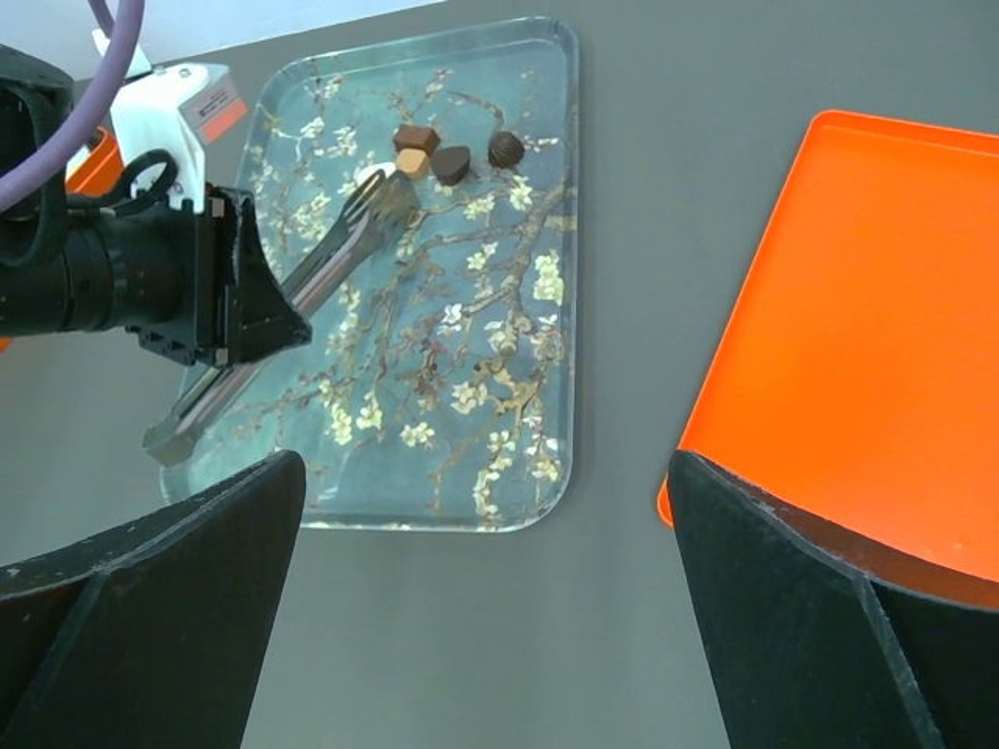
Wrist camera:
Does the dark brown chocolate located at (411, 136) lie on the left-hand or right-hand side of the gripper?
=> Looks like left.
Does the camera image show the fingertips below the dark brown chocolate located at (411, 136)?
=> Yes.
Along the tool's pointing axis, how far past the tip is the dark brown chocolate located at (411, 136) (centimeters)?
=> 41 cm ahead.
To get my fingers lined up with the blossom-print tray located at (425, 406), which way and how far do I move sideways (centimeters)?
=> 5 cm to the left or so.
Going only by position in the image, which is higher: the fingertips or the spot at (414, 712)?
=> In the image, the fingertips appear higher than the spot at (414, 712).
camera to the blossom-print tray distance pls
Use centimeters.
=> Looks like 43 cm.
